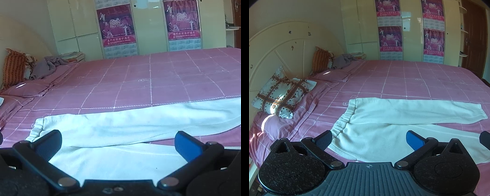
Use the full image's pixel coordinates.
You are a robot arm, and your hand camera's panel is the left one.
Prompt: Is it the point at (x=82, y=52) or the wardrobe doors near (x=144, y=2) that's farther from the camera? Answer in JSON.
Response: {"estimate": "point at (x=82, y=52)"}

Prompt: Find the depth of the point at (x=22, y=25). Answer in feet. Round it. Answer in JSON.
Response: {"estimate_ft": 4}

Prompt: I'd like the distance from the camera to the point at (x=105, y=126). Answer in feet. Round it. Answer in JSON.
Response: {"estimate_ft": 2}

Prompt: Give the 3D distance separating the point at (x=237, y=128) and the wardrobe doors near (x=144, y=2). Answer in feet. Round it. Answer in JSON.
Response: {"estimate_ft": 6}

Prompt: As seen in the photo, which lies farther from the camera: the point at (x=237, y=128) or the point at (x=240, y=4)? Answer in JSON.
Response: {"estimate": "point at (x=240, y=4)"}

